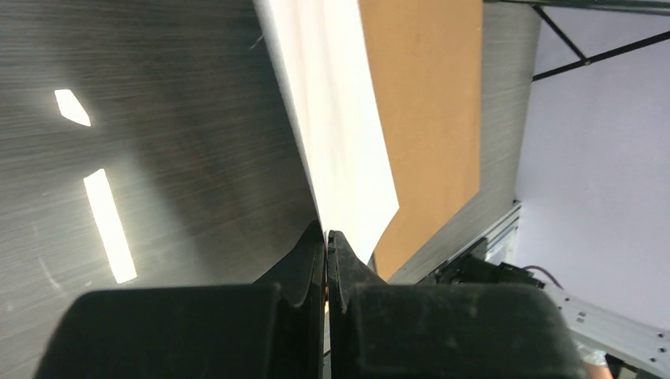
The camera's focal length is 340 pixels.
The camera is separated from the point at x=24, y=44 by 7 inches.
The camera is separated from the point at x=567, y=84 by 28 inches.
The camera is separated from the point at x=58, y=205 by 8 inches.
The camera is separated from the point at x=523, y=121 by 30 inches.
The camera is separated from the point at x=528, y=174 by 33 inches.
The camera is separated from the point at x=272, y=85 by 12 inches.
Relative to the camera, the point at x=22, y=332 sits at a depth of 8 inches.
